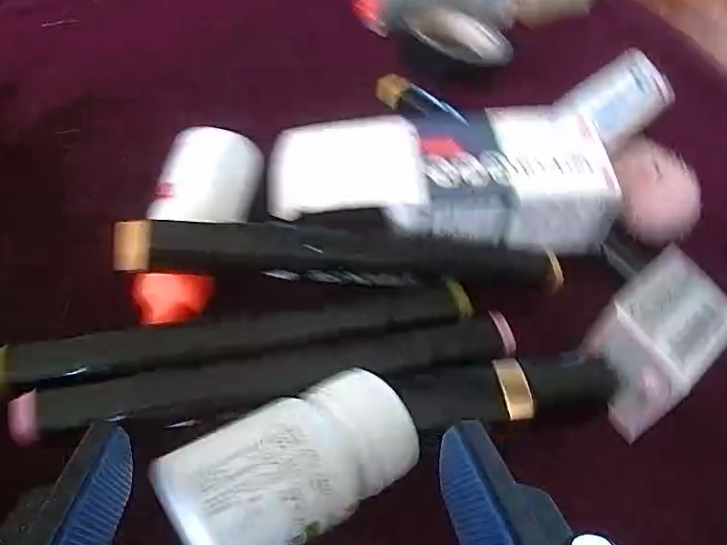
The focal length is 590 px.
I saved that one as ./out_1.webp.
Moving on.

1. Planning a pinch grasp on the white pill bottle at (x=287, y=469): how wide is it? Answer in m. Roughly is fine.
0.03 meters
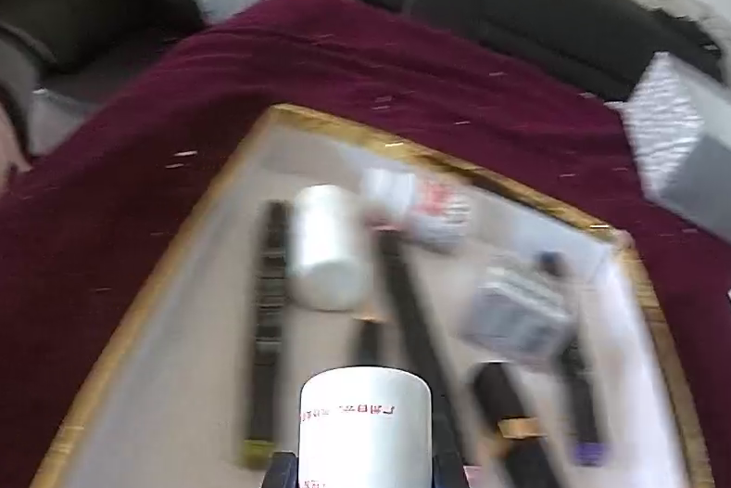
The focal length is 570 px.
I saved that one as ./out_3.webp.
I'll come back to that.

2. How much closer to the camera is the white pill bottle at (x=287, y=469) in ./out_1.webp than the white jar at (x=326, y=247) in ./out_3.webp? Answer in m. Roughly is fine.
0.11 meters
